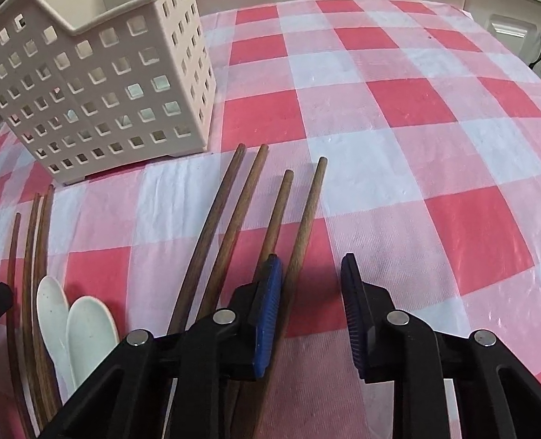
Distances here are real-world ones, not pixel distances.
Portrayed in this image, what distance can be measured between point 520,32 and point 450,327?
662 mm

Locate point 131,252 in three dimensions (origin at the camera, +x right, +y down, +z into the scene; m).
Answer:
(-0.082, 0.020, 0.154)

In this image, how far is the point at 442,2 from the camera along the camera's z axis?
30.8 cm

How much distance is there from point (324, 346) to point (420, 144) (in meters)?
0.134

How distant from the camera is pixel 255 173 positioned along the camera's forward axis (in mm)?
165

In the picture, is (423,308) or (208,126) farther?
(208,126)

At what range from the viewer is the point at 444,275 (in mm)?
119

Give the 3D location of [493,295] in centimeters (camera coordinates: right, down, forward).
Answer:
(10.8, 4.1, 10.7)

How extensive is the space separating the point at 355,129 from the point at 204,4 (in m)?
0.329

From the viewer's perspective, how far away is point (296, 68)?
0.221 meters

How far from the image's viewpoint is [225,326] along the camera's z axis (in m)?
0.075

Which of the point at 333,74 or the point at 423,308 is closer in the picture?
the point at 423,308

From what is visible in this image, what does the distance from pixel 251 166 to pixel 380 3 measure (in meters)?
0.340

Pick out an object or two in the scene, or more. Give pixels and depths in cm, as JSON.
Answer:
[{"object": "counter", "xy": [450, 175], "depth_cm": 14.5}, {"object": "beige perforated plastic utensil holder", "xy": [101, 73], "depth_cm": 11.9}]

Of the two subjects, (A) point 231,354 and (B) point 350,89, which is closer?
(A) point 231,354

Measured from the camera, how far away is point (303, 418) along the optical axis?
0.100 m

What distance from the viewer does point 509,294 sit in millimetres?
105

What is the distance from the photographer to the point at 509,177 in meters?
0.136
